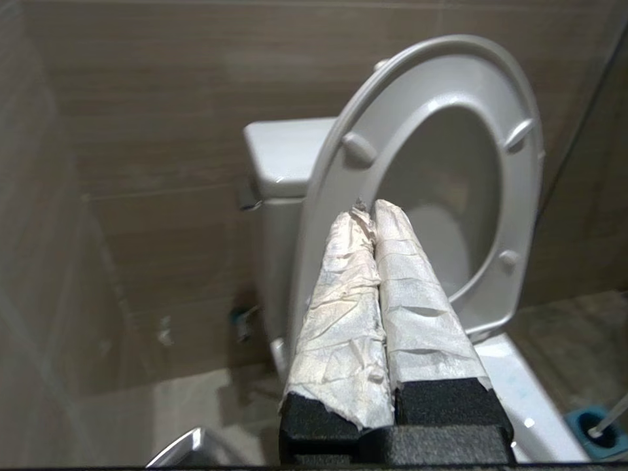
Q1. Compare pixel (597, 361) with pixel (325, 22): which one is closer to the camera?
A1. Looks like pixel (325, 22).

Q2. Which has the lower depth value, pixel (27, 286) or pixel (483, 312)?
A2. Looks like pixel (27, 286).

Q3. Pick the nearer of pixel (440, 179) and pixel (277, 97).
A3. Pixel (440, 179) is closer to the camera.

Q4. How much distance separates the camera from pixel (224, 386)?
A4. Estimated at 1142 mm.

Q5. How far do you reckon pixel (440, 179) is from pixel (27, 286)?
A5. Just about 502 mm.

Q6. Judging from the image, how far is pixel (224, 386) from pixel (325, 22)?
A6. 919 mm or so.

Q7. In three-dimensional space, how far apart are pixel (597, 361) and pixel (277, 97)?
A7. That's roughly 1155 mm.

